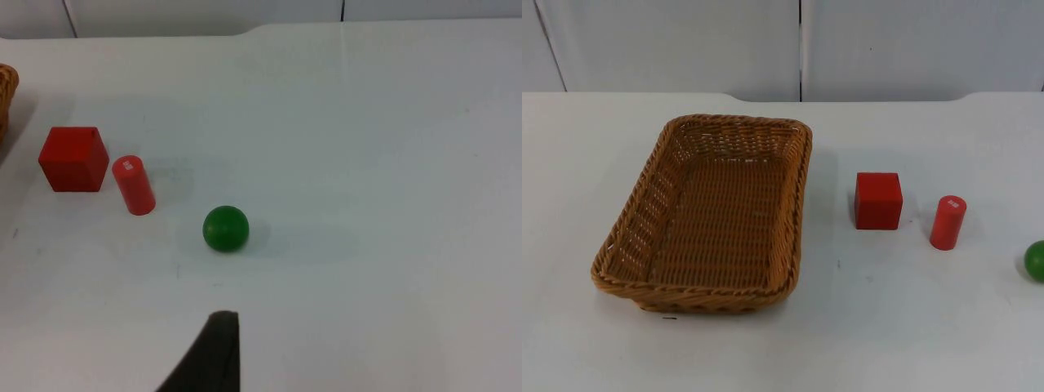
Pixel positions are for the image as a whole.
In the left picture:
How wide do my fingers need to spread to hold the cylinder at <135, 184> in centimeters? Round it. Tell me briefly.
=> The cylinder at <135, 184>: about 3 centimetres.
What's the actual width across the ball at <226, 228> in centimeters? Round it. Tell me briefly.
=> I'd say 4 centimetres.
